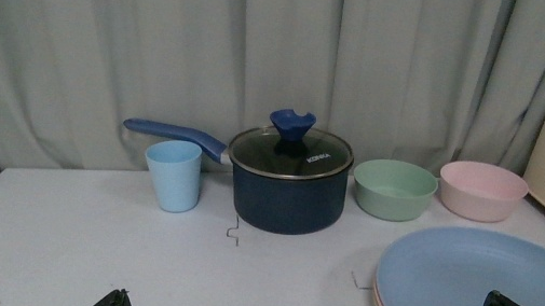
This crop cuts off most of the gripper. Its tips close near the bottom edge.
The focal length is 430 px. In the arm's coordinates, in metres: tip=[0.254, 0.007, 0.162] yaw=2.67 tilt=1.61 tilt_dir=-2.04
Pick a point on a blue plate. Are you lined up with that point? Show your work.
Blue plate: at (437, 273)
Where the gripper would land if lowered straight down: below the image
Offset right in the image ≈ 0.203 m
Offset up in the image ≈ 0.313 m
Image right, in the arm's axes = (cos(yaw), sin(yaw)) = (cos(2.67), sin(2.67)) = (-0.891, 0.454)
Image up, in the arm's axes = (-sin(yaw), cos(yaw)) = (-0.454, -0.891)
Move = offset right × image right + offset up × image up = 0.203 × (-0.891, 0.454) + 0.313 × (-0.454, -0.891) = (-0.323, -0.187) m
New position = tip + move = (0.254, 0.007) + (-0.323, -0.187) = (-0.069, -0.180) m
Distance to move = √((-0.323)² + (-0.187)²) = 0.373 m
Lined up (within 0.02 m)? 0.373 ≥ 0.02, so no
